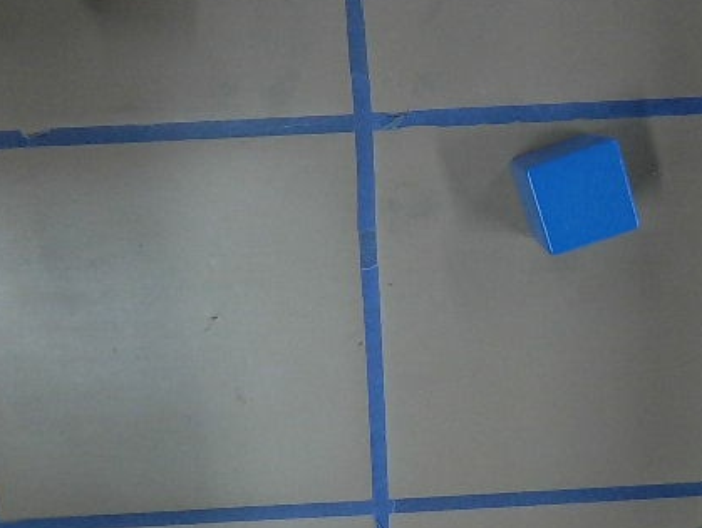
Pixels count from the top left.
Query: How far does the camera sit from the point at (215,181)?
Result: Around 45.1 centimetres
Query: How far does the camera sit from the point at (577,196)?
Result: Around 40.1 centimetres
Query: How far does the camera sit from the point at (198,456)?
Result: Around 48.9 centimetres
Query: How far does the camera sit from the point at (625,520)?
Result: Around 49.2 centimetres
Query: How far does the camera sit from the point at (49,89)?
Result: Around 44.2 centimetres
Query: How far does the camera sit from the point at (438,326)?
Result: Around 46.6 centimetres
